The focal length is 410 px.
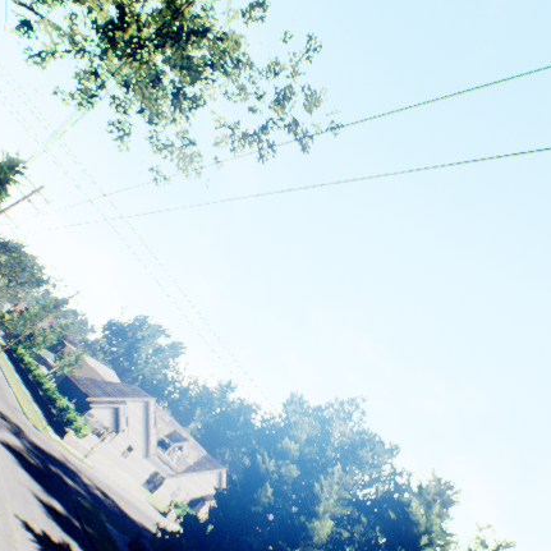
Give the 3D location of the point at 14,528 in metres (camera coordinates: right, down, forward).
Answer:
(-8.12, 8.03, 12.71)

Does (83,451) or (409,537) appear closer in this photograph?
(409,537)

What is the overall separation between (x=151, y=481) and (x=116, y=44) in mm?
55885

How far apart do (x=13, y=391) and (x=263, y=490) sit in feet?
88.8

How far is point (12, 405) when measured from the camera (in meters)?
30.2

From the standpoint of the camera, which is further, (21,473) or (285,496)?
(285,496)

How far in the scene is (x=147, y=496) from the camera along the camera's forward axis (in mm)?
41629

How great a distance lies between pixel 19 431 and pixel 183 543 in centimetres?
1337

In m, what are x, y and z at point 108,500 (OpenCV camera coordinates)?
(-10.79, 14.81, 26.04)

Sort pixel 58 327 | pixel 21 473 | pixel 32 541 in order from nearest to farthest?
pixel 32 541, pixel 21 473, pixel 58 327

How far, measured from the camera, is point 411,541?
1419cm

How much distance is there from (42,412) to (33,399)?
3.75 metres

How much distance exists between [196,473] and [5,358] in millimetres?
27940

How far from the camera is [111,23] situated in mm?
17880

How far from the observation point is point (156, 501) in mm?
43374

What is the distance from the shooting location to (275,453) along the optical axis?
21216 millimetres

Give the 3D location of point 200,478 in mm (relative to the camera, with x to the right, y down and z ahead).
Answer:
(-9581, 26570, 50999)

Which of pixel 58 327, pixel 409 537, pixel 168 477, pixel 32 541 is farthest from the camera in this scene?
pixel 58 327

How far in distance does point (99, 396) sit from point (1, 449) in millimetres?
25673

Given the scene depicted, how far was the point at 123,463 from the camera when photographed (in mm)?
45342

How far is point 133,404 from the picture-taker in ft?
151

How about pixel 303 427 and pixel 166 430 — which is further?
pixel 166 430

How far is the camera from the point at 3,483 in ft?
50.5
